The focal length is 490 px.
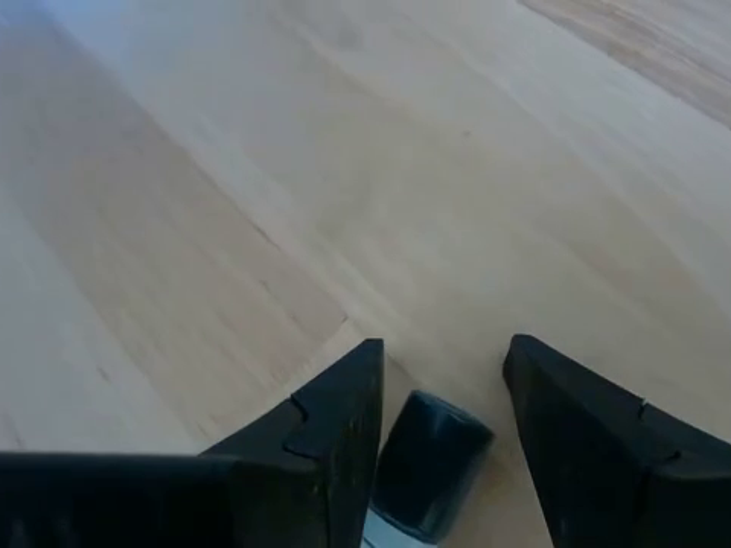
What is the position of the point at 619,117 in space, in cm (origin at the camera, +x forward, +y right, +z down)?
(11.5, 6.1, -3.8)

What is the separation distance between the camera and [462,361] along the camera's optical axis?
4.21 inches

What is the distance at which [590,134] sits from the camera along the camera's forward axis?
115 millimetres

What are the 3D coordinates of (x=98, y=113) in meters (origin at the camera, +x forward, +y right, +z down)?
(0.144, -0.075, -0.045)

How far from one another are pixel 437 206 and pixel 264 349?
0.053 meters

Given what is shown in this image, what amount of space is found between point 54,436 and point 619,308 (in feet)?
0.437

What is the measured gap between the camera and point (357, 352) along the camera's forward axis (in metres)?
0.099

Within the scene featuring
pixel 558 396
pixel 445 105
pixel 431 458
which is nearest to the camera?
pixel 558 396

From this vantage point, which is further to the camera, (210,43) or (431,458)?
(210,43)

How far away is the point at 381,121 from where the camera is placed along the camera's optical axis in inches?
4.98

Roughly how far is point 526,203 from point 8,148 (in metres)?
0.145

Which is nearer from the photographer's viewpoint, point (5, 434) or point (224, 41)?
point (5, 434)

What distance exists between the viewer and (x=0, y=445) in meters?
0.122

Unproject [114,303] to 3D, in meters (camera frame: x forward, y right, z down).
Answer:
(0.126, -0.062, 0.007)

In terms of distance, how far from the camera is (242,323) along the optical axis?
119mm

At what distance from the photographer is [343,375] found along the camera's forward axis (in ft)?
0.283

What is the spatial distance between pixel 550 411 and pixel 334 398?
0.037 m

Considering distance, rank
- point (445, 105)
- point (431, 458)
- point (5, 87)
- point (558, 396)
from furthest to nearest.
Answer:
point (5, 87)
point (445, 105)
point (431, 458)
point (558, 396)

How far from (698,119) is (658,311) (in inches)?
1.89

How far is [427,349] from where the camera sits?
4.29 inches

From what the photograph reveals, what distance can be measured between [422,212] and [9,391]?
0.110 metres

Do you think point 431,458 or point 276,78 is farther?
point 276,78

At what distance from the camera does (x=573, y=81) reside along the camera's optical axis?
0.120m
